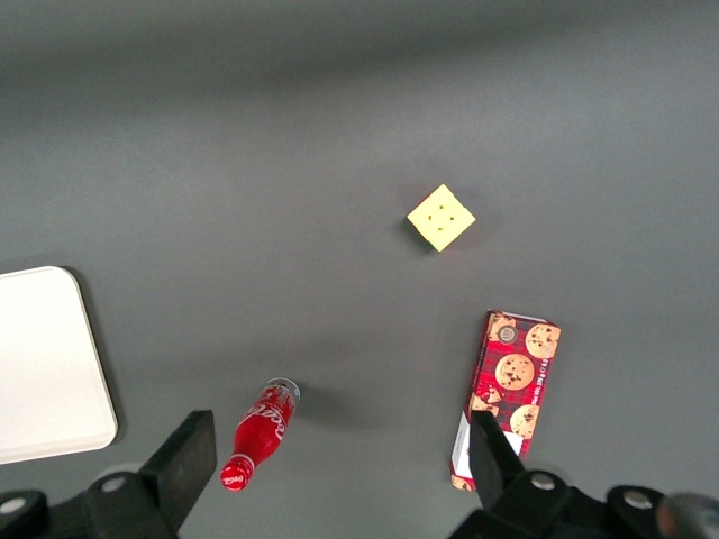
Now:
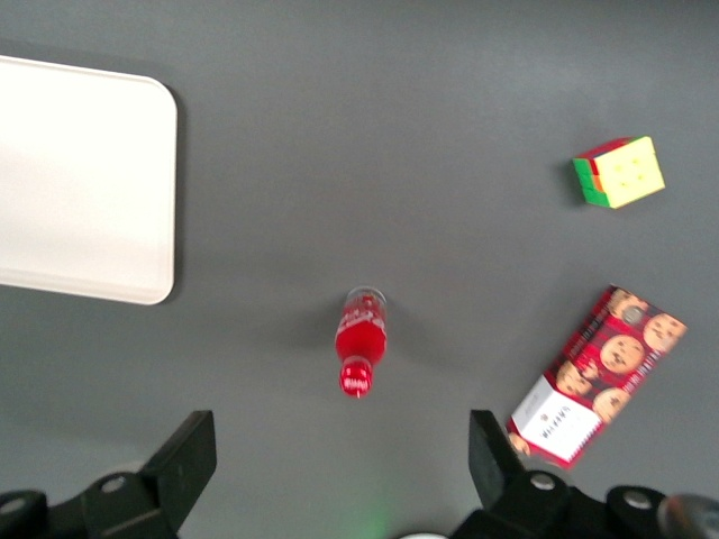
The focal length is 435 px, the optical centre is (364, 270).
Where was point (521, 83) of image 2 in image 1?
[337, 171]
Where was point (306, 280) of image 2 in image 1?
[223, 386]
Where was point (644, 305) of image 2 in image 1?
[513, 322]
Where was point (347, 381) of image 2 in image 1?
[226, 479]
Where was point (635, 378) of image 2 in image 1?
[537, 390]
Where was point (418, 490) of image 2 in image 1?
out of view
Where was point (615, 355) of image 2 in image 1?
[508, 375]
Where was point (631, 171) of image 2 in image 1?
[442, 215]
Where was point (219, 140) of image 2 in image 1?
[117, 295]
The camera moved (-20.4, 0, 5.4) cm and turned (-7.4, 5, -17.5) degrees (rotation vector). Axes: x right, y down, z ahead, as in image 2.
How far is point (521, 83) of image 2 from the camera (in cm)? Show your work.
In image 1: (337, 171)
Lens distortion: small
With the camera's turn undone = (337, 171) rotated by (7.4, -5, 17.5) degrees = (339, 100)
Parallax in x = 339 - 521 = -182 px
Pixels from centre = 339 - 364 = -25 px
Depth = (focal length × move right - pixels from centre × move ahead) / parallax = (435 × (-20.4) - (-25) × 5.4) / (-182) = (-8874 - (-135)) / (-182) = -8739 / (-182) = 48.0 cm
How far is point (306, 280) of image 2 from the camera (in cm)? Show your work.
In image 1: (223, 386)
Lens distortion: small
With the camera's turn undone = (223, 386) rotated by (7.4, -5, 17.5) degrees = (163, 278)
Parallax in x = 163 - 306 = -143 px
Pixels from centre = 163 - 364 = -201 px
Depth = (focal length × move right - pixels from centre × move ahead) / parallax = (435 × (-20.4) - (-201) × 5.4) / (-143) = (-8874 - (-1085.4)) / (-143) = -7788.6 / (-143) = 54.5 cm
